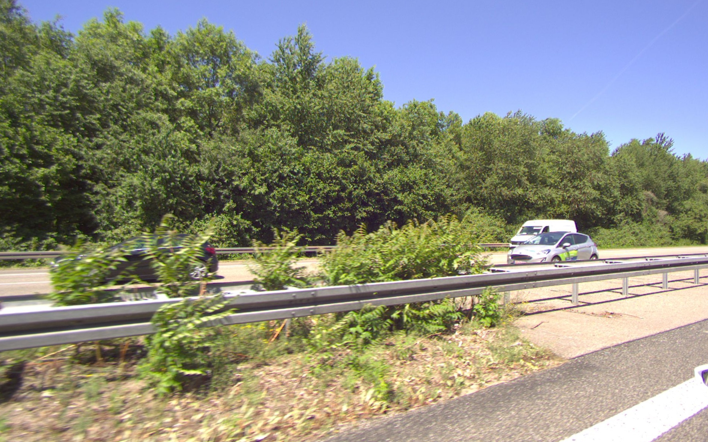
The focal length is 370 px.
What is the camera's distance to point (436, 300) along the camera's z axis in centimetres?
494

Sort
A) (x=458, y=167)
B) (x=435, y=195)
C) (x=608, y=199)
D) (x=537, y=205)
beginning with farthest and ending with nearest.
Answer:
(x=608, y=199) → (x=537, y=205) → (x=458, y=167) → (x=435, y=195)

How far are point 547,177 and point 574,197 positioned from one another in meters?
4.57

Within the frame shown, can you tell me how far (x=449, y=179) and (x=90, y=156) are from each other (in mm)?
30434

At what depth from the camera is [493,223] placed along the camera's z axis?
3994 centimetres

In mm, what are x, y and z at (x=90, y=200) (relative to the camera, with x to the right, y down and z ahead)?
(-16064, -1198, 22585)

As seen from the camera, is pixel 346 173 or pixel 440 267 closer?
pixel 440 267

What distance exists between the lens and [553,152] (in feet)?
171

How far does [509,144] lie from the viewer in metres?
41.2

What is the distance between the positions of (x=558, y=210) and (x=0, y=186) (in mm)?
57538

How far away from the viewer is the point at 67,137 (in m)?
22.1

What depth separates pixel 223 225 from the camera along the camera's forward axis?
24.3 meters

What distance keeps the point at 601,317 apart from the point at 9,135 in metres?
27.0

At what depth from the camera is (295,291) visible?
13.0 ft

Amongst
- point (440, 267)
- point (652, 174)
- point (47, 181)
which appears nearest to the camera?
point (440, 267)

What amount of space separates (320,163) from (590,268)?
2537 cm

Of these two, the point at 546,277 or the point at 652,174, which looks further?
the point at 652,174

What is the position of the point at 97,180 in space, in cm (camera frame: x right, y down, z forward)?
(-1555, -235, 2241)

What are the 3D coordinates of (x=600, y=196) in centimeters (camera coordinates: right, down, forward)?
(3673, -352, 5493)

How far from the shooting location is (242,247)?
4825 mm

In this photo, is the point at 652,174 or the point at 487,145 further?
the point at 652,174

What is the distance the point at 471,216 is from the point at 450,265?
36009 millimetres

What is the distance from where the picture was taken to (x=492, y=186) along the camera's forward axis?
139ft
